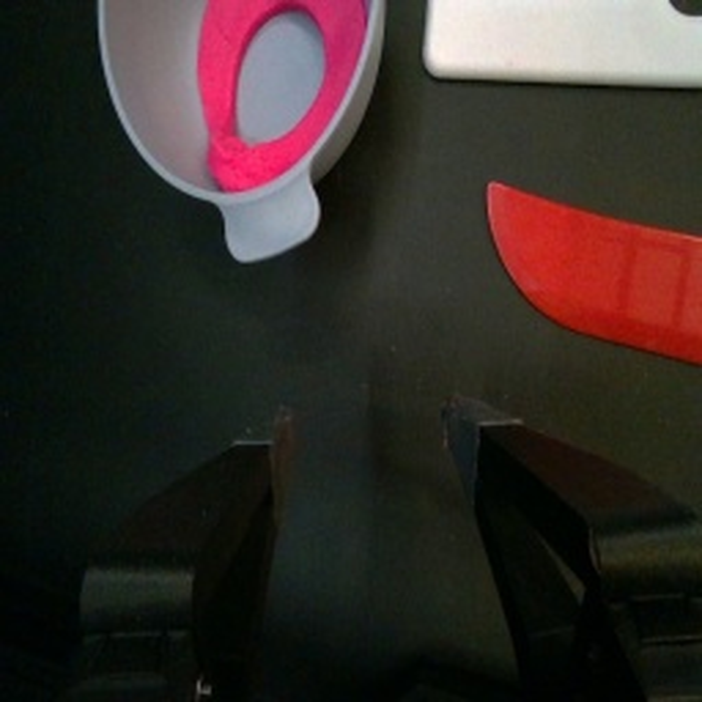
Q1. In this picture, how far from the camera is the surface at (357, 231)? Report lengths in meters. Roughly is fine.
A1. 0.22 meters from the camera.

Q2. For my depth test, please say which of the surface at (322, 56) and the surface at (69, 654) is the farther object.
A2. It's the surface at (69, 654).

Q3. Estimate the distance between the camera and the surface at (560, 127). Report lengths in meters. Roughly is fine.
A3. Approximately 0.20 meters.

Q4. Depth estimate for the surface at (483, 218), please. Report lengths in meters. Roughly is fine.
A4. Roughly 0.20 meters.

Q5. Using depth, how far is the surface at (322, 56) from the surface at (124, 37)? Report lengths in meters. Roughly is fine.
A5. It's about 0.09 meters.

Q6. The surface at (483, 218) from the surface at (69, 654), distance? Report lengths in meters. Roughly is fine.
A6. Close to 0.31 meters.

